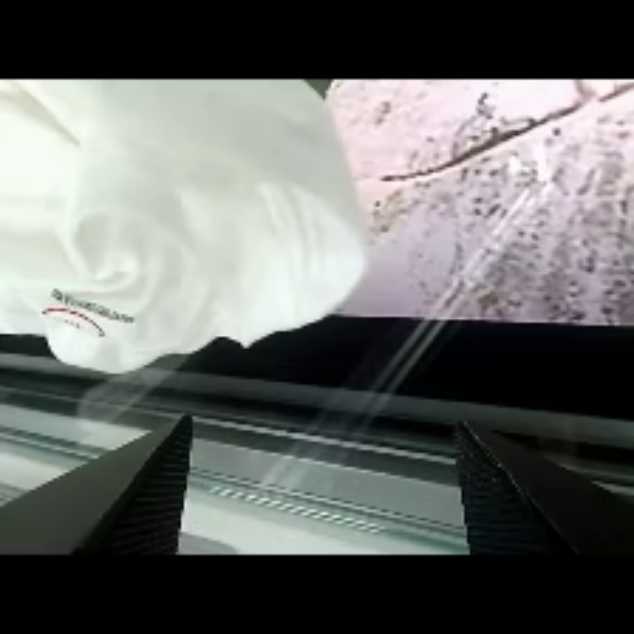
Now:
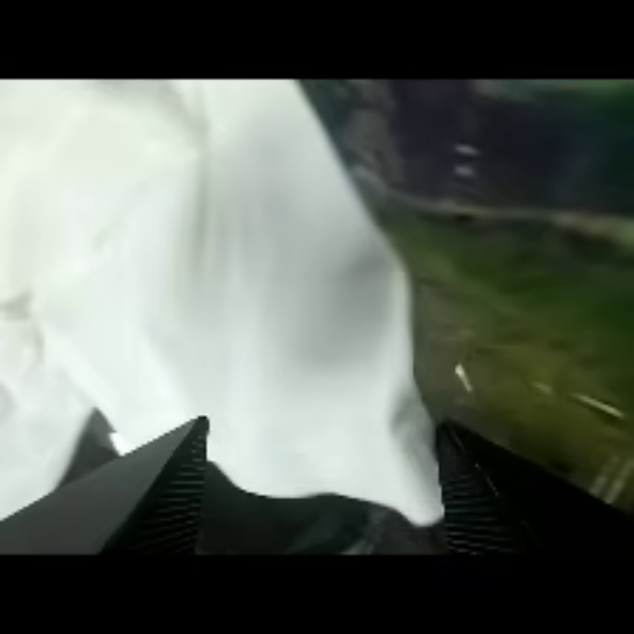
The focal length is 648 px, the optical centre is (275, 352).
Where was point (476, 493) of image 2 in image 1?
on the gripper
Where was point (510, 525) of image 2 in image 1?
on the gripper
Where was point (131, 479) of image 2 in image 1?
on the gripper
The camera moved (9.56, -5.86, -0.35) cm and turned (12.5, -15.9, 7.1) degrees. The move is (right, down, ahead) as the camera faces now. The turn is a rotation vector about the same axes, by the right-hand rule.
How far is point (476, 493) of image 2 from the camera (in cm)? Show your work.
Same point in image 1: it moves with the camera, so can't triangulate
Depth by eye ~ 14.0 cm
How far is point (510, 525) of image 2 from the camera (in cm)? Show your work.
Same point in image 1: it moves with the camera, so can't triangulate
Depth by eye ~ 13.3 cm
